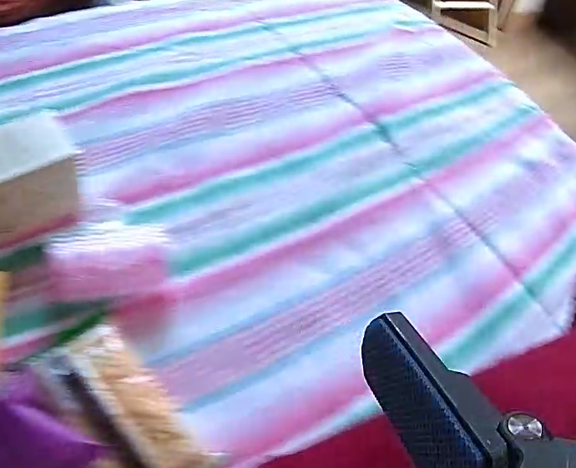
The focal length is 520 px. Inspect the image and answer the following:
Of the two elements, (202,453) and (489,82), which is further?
(489,82)

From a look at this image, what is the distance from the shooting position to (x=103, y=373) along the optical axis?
23.2 centimetres

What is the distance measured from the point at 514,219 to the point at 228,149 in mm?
243

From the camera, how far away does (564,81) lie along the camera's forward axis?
5.905 ft

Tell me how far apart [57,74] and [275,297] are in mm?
276

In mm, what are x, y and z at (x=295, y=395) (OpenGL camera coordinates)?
(8, -87, -271)

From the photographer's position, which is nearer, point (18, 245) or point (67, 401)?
point (67, 401)

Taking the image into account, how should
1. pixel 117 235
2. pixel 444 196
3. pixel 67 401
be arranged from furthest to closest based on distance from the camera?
1. pixel 444 196
2. pixel 117 235
3. pixel 67 401

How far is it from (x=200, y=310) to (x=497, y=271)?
21.8cm

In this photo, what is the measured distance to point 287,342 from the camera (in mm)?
290

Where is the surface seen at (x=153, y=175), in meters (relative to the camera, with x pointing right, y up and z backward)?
(-0.094, 0.041, -0.350)

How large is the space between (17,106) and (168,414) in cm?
28.4

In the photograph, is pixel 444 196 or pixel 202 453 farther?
pixel 444 196

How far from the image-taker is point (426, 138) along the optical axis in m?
0.445

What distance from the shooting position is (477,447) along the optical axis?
0.078m

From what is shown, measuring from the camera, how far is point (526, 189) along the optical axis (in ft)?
1.413

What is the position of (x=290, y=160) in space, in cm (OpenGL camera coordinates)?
(0.2, 5.5, -38.9)

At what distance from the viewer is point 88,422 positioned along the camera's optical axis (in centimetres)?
21.4

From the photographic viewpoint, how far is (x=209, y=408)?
0.255 meters

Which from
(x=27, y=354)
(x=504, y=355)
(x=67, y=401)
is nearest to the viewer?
(x=67, y=401)

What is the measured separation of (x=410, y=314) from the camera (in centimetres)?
32.1

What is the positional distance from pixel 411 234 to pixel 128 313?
0.203 meters

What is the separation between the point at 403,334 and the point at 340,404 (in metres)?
0.180
